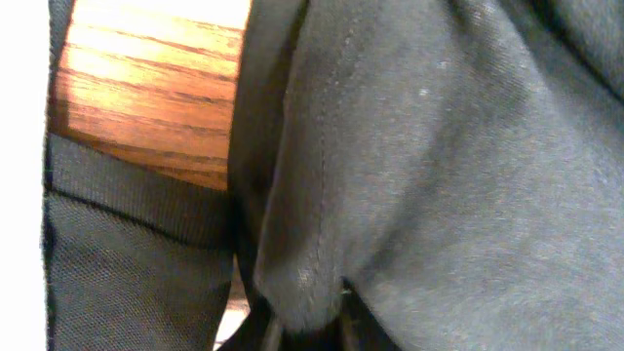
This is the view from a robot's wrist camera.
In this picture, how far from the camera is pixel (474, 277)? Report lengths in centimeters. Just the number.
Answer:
10.6
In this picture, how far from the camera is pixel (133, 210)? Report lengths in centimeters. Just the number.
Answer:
8.8
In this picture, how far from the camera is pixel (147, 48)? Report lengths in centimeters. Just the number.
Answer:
8.7
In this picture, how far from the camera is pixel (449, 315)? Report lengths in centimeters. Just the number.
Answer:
10.7
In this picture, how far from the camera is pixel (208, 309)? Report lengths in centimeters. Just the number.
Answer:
9.4
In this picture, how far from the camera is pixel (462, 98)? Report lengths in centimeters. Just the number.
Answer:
10.1
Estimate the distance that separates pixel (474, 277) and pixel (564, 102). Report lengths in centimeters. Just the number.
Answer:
6.5
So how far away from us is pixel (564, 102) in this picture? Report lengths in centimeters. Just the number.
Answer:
10.4
